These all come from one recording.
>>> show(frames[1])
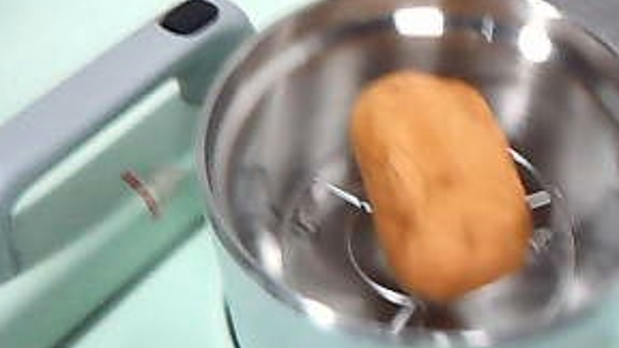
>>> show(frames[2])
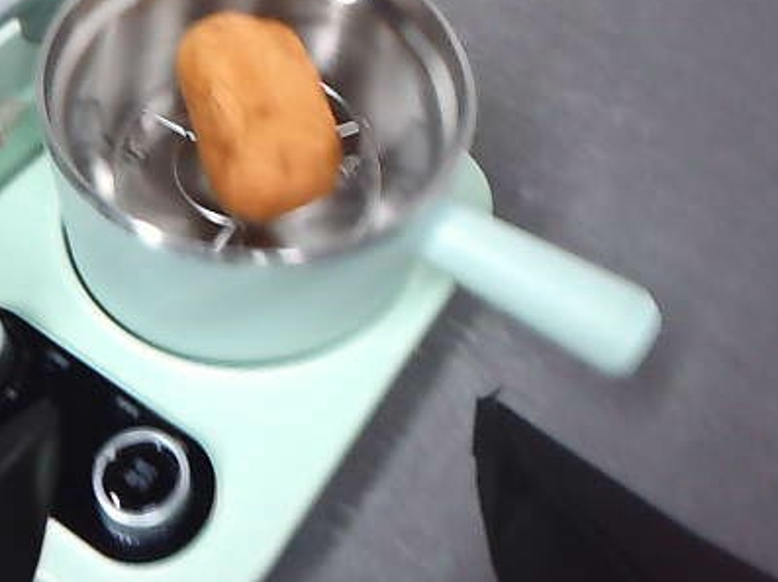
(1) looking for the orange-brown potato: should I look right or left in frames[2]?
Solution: left
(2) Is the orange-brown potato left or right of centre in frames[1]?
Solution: right
